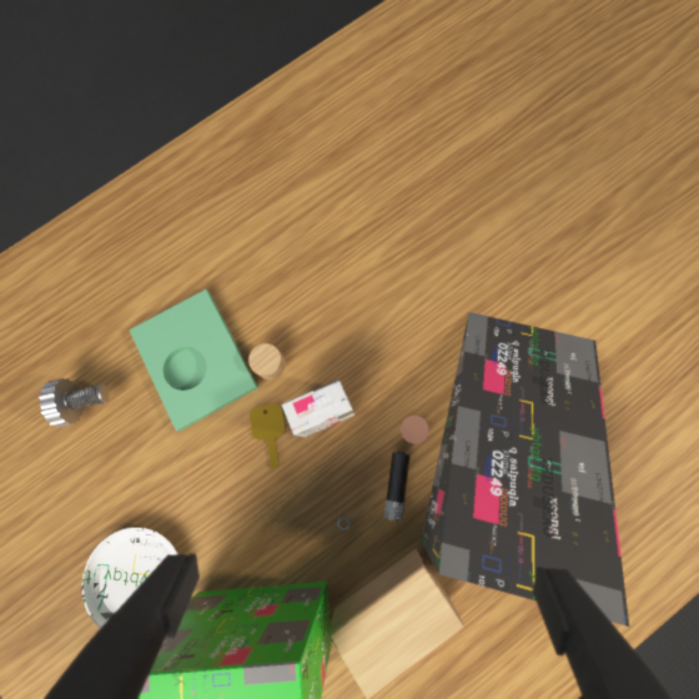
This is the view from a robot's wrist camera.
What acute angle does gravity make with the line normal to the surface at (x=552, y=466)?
~27 degrees
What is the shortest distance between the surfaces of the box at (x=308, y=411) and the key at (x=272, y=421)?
~1 cm
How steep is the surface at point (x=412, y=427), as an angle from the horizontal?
~0 degrees
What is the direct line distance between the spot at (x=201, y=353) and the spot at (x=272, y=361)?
~7 cm
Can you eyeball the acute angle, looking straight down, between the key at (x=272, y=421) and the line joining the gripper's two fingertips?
~77 degrees
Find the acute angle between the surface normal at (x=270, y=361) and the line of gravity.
~0 degrees
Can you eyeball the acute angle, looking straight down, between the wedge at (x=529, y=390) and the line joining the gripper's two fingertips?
~78 degrees
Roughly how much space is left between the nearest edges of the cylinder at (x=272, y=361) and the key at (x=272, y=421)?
~2 cm
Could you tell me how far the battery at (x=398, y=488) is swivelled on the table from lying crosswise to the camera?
~81 degrees
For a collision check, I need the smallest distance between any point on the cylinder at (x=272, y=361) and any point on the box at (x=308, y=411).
~3 cm
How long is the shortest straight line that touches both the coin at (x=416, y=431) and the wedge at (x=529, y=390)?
~1 cm
